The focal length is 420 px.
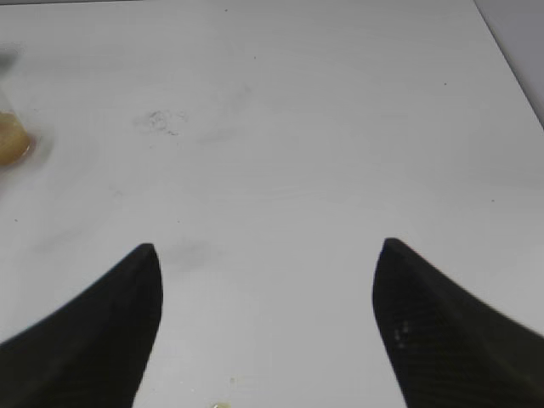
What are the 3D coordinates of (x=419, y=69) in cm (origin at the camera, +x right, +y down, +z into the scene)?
(18.2, -14.9, 52.5)

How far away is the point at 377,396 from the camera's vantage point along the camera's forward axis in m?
0.30

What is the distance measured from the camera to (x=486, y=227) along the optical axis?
0.38 m

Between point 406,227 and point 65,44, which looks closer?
point 406,227

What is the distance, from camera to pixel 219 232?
384mm

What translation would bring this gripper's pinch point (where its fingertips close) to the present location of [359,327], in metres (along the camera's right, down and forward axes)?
(0.068, 0.083, 0.206)

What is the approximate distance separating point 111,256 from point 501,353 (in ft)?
1.16

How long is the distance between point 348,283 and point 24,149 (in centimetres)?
36.4

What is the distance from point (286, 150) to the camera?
0.45 metres

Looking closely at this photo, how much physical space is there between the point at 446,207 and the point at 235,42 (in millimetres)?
353

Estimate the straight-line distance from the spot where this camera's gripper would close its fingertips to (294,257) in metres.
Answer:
0.25

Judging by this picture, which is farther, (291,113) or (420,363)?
(291,113)

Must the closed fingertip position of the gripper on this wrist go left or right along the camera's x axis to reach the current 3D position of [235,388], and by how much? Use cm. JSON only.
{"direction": "left", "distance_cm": 2.7}

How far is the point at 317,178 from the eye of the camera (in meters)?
0.42

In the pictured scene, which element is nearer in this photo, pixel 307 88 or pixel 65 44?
pixel 307 88

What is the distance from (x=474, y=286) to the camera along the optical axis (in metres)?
0.35

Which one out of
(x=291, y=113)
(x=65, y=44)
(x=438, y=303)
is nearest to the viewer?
(x=438, y=303)

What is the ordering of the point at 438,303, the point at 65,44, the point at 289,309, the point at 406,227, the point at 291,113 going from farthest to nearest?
the point at 65,44 > the point at 291,113 > the point at 406,227 > the point at 289,309 > the point at 438,303

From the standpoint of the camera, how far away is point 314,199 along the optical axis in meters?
0.41

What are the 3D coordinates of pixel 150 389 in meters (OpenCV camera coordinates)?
(-0.089, 0.145, 0.303)

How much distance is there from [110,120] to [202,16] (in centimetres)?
23.0

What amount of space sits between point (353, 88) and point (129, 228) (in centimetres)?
30.2

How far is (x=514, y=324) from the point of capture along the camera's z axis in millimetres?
81

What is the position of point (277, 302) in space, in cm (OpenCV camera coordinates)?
(0.3, 9.3, 34.1)

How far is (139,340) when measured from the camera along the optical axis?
0.331 ft

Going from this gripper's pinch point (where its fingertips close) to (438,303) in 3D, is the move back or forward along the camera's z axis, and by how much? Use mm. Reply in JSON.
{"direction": "back", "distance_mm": 34}

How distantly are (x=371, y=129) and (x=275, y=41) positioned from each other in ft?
0.66
